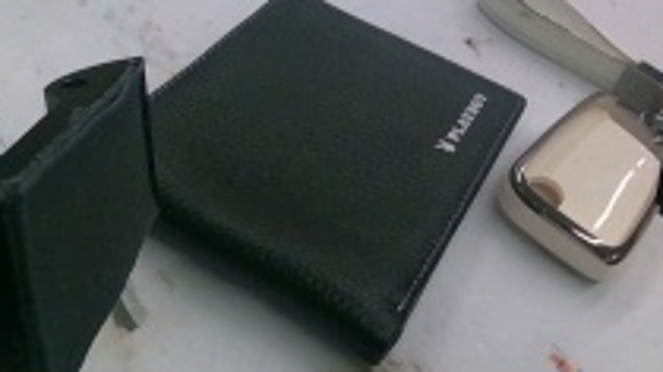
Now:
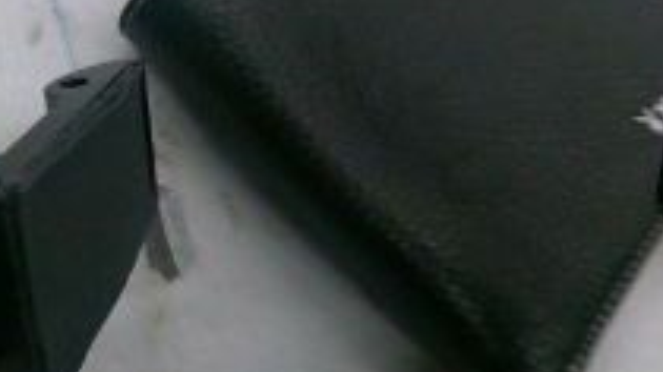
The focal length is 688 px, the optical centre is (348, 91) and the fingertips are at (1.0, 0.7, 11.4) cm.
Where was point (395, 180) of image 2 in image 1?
[259, 222]
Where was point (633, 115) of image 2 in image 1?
[432, 145]
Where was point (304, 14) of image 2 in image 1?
[184, 141]
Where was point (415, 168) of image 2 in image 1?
[273, 213]
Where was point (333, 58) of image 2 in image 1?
[208, 163]
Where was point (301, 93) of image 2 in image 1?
[189, 188]
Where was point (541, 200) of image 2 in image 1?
[366, 213]
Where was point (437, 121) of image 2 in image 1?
[287, 183]
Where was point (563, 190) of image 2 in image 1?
[384, 205]
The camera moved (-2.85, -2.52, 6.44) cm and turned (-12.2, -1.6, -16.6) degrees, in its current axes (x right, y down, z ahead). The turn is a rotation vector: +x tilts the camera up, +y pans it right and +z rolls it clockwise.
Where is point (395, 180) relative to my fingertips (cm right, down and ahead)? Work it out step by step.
Match in image 1: (259, 222)
Lens distortion: small
Without the rotation = (259, 222) rotated by (12.2, 1.6, 16.6) degrees = (267, 48)
Shift in y = 48 − 180 = -132 px
Pixels from centre = 48 − 91 = -43 px
Depth = (focal length × move down − pixels from centre × move ahead) ÷ shift = (688 × (-2.52) − (-43) × 6.44) ÷ (-132) = (-1733.76 − (-276.92)) ÷ (-132) = -1456.84 ÷ (-132) = 11.0 cm
Right of the camera = (x − centre x) × depth ÷ focal length = (395 − 348) × 11.0 ÷ 688 = 0.8 cm
Down from the camera = (y − centre y) × depth ÷ focal length = (180 − 91) × 11.0 ÷ 688 = 1.4 cm
Offset = (right, down, depth) − fingertips = (0.8, 1.4, 11.0) − (1.0, 0.7, 11.4) = (-0.2, 0.7, -0.4) cm
Is that point where the fingertips would close? yes
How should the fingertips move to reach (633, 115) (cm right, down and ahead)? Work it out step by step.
Match in image 1: (432, 145)
Lens distortion: small
Without the rotation = (432, 145) rotated by (12.2, 1.6, 16.6) degrees = (454, 25)
Shift in x = 454 − 633 = -179 px
Pixels from centre = 454 − 348 = 106 px
Depth = (focal length × move right − pixels from centre × move ahead) ÷ shift = (688 × (-2.85) − 106 × 6.44) ÷ (-179) = (-1960.8 − 682.64) ÷ (-179) = -2643.44 ÷ (-179) = 14.8 cm
Right of the camera = (x − centre x) × depth ÷ focal length = (633 − 348) × 14.8 ÷ 688 = 6.1 cm
Down from the camera = (y − centre y) × depth ÷ focal length = (115 − 91) × 14.8 ÷ 688 = 0.5 cm
Offset = (right, down, depth) − fingertips = (6.1, 0.5, 14.8) − (1.0, 0.7, 11.4) = (5.1, -0.2, 3.4) cm
Is that point where the fingertips would close? no
